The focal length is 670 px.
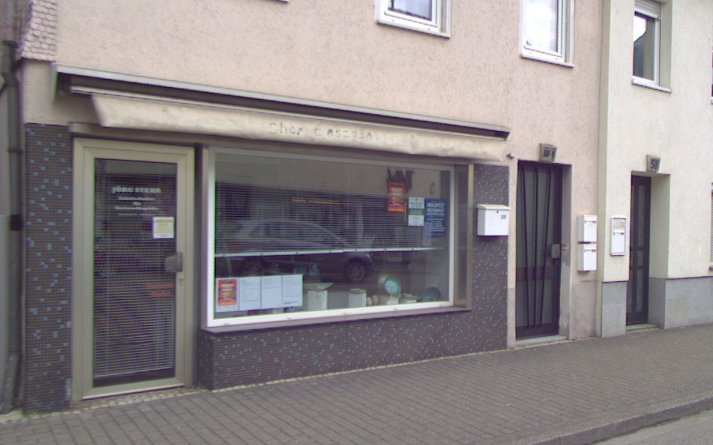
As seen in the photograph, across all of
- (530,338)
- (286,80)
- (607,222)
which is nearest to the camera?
(286,80)

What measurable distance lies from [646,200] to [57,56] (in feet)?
25.2

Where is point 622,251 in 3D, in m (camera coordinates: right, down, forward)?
(3.56, 0.37, 8.56)

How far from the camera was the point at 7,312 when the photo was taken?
5355 millimetres

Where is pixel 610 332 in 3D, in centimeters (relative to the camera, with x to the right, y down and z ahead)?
(335, 140, 847)

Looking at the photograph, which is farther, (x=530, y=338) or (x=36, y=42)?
(x=530, y=338)

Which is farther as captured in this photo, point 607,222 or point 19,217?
point 607,222

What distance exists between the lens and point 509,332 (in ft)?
25.0

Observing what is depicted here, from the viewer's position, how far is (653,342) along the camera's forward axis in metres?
7.93

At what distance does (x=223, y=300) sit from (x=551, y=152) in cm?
419

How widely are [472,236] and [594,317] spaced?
237cm

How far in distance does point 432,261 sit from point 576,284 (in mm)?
1964

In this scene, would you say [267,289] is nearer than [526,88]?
Yes

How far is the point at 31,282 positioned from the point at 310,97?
2589mm

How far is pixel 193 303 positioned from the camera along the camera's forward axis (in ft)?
19.9

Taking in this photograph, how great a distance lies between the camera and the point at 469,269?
24.0 ft

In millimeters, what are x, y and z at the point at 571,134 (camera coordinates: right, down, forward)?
(2735, -1074, 8237)

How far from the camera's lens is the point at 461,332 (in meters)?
7.28

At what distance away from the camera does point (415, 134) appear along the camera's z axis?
21.8 feet

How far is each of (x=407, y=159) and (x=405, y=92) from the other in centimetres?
73

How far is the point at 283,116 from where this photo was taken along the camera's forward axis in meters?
5.89

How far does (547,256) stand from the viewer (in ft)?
27.0

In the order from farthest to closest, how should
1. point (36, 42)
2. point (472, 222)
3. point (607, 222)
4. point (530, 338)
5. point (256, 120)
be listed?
point (607, 222) → point (530, 338) → point (472, 222) → point (256, 120) → point (36, 42)
